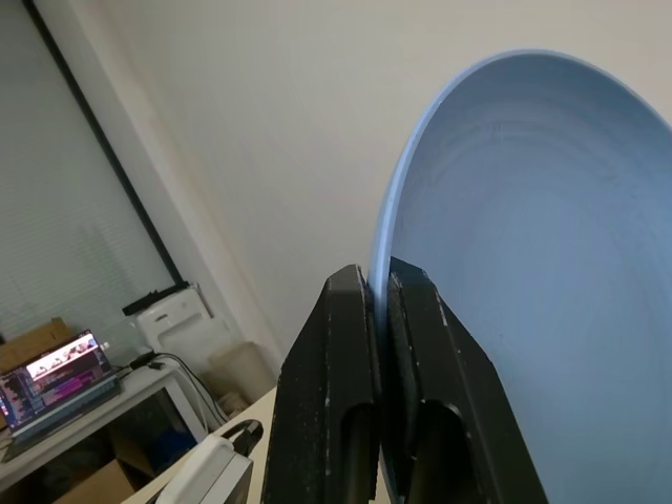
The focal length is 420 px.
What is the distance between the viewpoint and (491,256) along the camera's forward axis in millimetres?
138

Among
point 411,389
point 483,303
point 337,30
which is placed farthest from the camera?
point 337,30

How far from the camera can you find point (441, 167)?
0.418ft

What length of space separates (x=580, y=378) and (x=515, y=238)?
0.056 meters

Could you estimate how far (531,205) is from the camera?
0.151m

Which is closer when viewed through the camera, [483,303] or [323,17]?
[483,303]

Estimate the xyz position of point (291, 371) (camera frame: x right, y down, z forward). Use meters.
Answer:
(-0.006, 0.019, 0.065)

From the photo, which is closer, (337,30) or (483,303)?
(483,303)

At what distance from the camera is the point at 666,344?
0.160 metres

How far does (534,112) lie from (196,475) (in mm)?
209

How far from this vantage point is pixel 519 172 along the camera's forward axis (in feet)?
0.488

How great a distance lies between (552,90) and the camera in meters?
0.147

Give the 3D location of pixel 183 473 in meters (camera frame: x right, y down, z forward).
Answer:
(-0.069, 0.105, 0.194)

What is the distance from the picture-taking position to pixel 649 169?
0.166 metres

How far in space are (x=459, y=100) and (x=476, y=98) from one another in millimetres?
11

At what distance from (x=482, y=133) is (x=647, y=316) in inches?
4.14

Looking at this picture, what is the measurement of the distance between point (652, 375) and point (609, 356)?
19 mm

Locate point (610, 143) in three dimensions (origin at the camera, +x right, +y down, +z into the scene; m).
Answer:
(0.111, -0.043, 0.163)

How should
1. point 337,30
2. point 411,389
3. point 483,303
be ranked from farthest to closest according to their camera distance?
point 337,30 → point 483,303 → point 411,389

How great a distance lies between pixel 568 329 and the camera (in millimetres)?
149

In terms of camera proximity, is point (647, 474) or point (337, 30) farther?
point (337, 30)

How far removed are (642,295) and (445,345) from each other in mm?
148

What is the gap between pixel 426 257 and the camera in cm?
12.2
